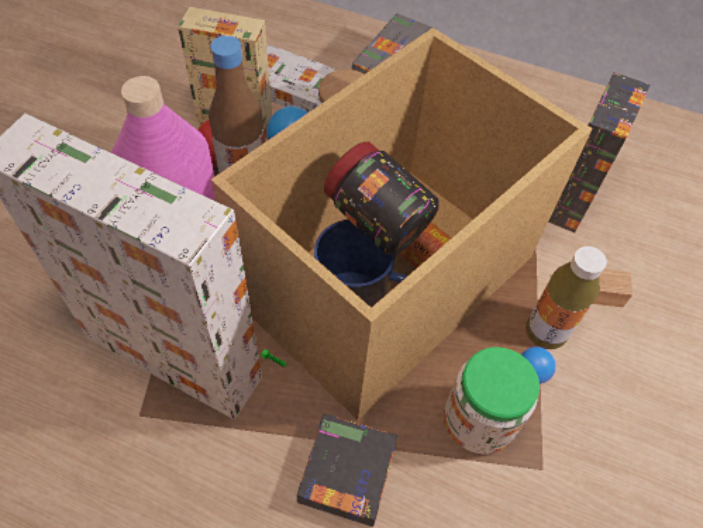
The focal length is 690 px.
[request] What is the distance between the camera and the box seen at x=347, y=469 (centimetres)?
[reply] Depth: 67.0 centimeters.
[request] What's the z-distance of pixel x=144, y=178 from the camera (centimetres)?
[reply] It's 50.9 centimeters away.
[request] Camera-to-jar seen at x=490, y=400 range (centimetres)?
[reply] Somewhere near 63.5 centimeters.
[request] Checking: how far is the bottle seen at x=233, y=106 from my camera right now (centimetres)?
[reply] 73.9 centimeters, roughly.
